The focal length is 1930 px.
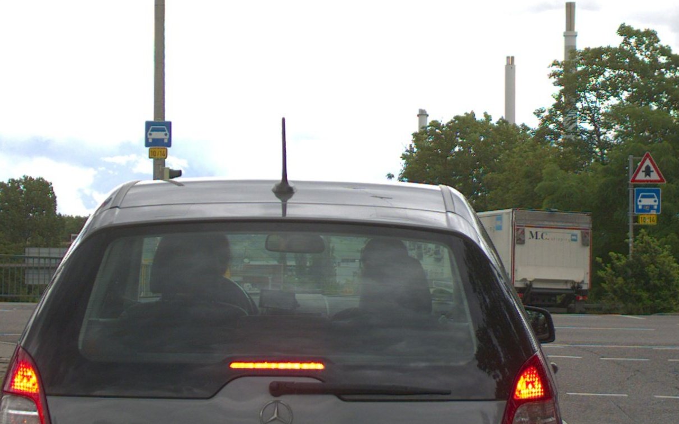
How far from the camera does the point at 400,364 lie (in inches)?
204

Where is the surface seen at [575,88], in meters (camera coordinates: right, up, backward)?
(9.02, 4.69, -73.53)

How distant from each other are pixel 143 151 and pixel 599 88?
32.1 metres

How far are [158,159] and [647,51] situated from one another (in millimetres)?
34410

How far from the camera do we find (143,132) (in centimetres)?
4356

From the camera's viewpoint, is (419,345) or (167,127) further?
(167,127)

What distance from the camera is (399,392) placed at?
17.0 feet

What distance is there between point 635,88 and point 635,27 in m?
2.57

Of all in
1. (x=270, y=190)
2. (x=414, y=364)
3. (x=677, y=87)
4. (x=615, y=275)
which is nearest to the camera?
(x=414, y=364)

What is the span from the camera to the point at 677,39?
75.3 meters

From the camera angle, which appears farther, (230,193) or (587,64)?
(587,64)

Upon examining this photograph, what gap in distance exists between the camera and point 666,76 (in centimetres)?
7315

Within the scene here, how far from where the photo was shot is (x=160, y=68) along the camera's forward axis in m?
43.4

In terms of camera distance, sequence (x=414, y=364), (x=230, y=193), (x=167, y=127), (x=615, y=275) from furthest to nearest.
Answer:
1. (x=615, y=275)
2. (x=167, y=127)
3. (x=230, y=193)
4. (x=414, y=364)

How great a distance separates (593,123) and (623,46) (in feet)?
11.0

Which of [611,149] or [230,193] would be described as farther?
[611,149]

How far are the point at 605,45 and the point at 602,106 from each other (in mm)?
2614

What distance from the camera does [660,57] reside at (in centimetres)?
7371

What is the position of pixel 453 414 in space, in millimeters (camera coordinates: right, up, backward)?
(303, -534, -5104)

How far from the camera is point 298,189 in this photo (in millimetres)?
6099

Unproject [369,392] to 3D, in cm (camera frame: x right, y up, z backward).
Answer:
(8, -48, -515)

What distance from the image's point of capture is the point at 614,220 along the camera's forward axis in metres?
53.9

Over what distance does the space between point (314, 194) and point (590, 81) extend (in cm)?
6813
